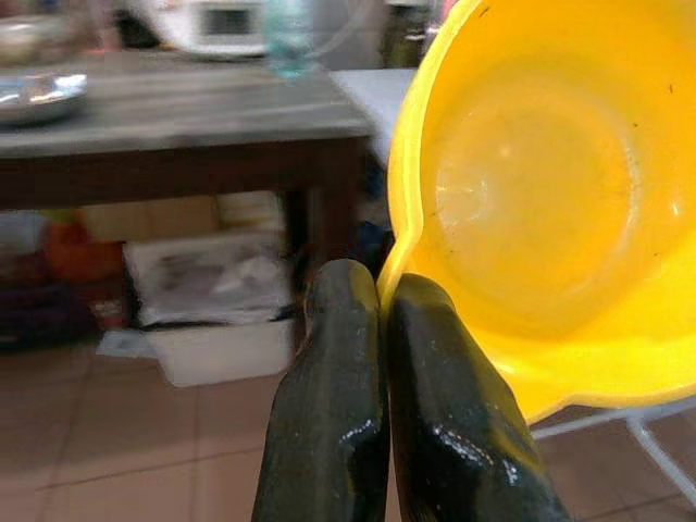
- 3D dist the spot at (405, 281) to the spot at (115, 56): 1.030 metres
- the spot at (405, 281) observed depth: 0.087 metres
- the spot at (169, 36) distance from lens: 0.817 metres
- the spot at (693, 252) distance from viewpoint: 0.144 metres
- camera depth of the spot at (373, 342): 0.069 metres
- distance from camera to the spot at (535, 62): 0.135 metres
